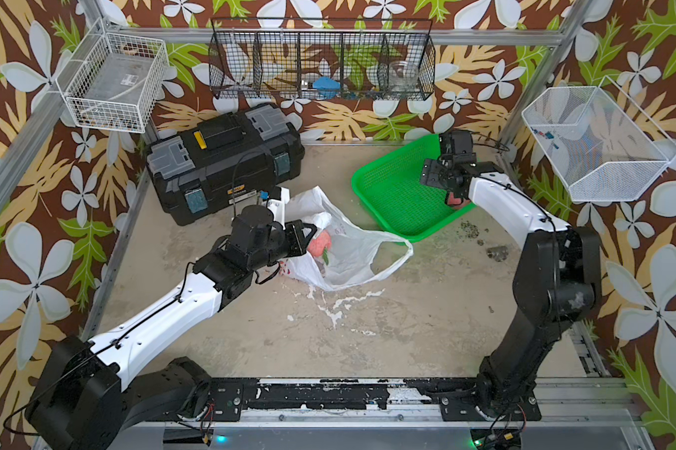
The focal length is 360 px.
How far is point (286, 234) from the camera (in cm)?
70.8
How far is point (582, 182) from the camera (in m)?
0.700
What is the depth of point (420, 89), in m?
0.986
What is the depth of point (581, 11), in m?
0.887
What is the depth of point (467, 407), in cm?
74.8
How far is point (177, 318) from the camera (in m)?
0.499
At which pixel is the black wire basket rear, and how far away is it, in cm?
(282, 58), 99.5 cm
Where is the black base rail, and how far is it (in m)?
(453, 400), 0.755 m
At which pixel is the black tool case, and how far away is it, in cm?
(196, 174), 92.0 cm
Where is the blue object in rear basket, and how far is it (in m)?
(327, 87), 0.961 m
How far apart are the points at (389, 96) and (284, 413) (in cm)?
77.1
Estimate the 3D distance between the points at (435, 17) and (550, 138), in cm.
41.7
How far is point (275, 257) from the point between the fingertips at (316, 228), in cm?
14.0
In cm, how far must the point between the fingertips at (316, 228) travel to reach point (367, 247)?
17.1
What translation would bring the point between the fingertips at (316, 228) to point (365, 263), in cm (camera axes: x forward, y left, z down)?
8.2, -11.8, 9.5
